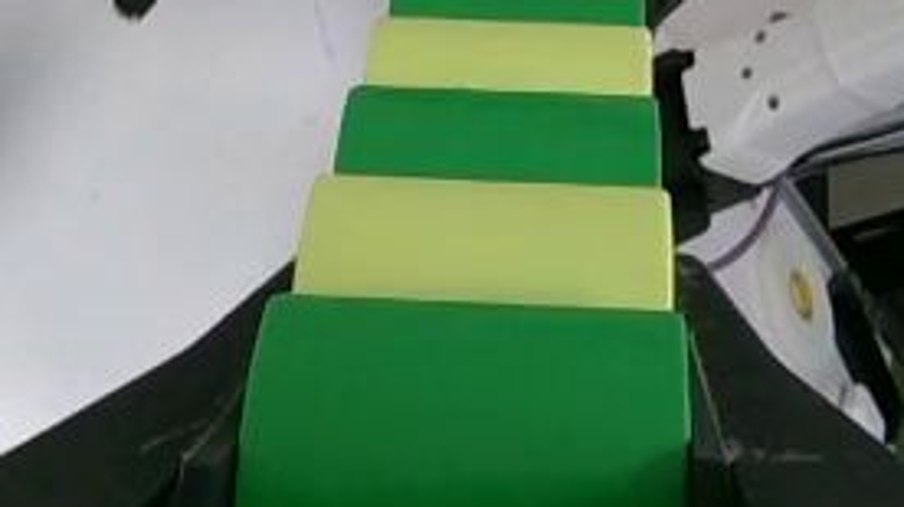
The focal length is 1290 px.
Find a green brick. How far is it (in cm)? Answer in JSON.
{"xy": [427, 132], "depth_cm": 13.0}
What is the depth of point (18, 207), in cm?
46.5
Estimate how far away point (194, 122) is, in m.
0.56
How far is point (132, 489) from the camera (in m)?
0.08
